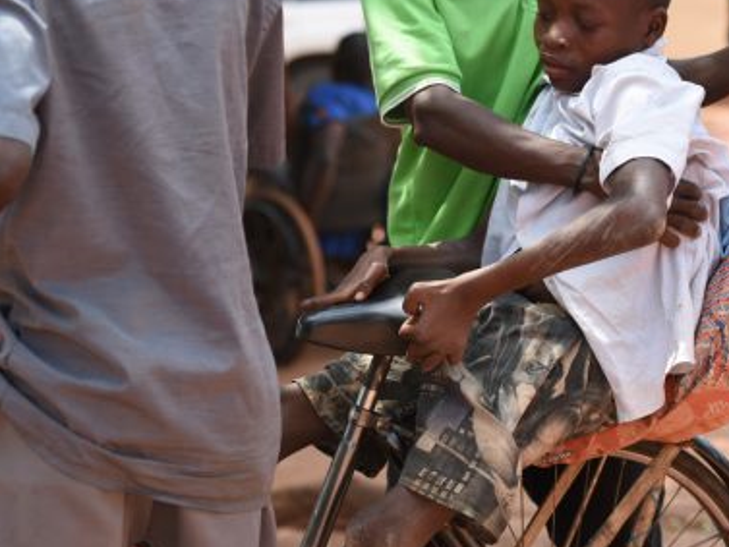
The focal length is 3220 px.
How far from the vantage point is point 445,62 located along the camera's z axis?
4.80 m

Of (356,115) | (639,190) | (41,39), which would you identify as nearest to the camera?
(41,39)

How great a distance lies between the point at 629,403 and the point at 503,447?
203 mm

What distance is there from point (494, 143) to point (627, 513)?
920 millimetres

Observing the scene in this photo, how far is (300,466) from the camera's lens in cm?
1013

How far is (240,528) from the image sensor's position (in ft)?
13.5

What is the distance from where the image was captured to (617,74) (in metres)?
4.57

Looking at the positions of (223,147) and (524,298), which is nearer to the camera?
(223,147)

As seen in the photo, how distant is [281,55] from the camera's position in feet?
14.0

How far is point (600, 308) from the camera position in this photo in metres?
4.77

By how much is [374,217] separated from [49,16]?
35.0ft

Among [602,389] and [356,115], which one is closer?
[602,389]

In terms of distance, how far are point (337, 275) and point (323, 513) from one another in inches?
422

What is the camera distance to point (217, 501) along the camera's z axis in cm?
404

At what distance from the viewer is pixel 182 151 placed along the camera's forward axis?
3882 mm

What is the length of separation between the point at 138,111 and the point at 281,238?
9449 millimetres

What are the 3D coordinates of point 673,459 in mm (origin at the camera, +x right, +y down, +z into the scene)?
(518, 311, 5397)

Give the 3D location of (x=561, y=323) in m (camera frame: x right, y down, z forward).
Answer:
(0.29, 0.08, 4.81)

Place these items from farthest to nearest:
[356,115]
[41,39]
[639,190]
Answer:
[356,115] > [639,190] > [41,39]

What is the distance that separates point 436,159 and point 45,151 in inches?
57.8

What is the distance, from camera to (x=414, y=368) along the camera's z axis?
5151 mm

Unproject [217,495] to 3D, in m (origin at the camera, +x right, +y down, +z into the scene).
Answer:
(-0.18, 0.28, 4.03)

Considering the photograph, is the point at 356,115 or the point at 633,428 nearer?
the point at 633,428
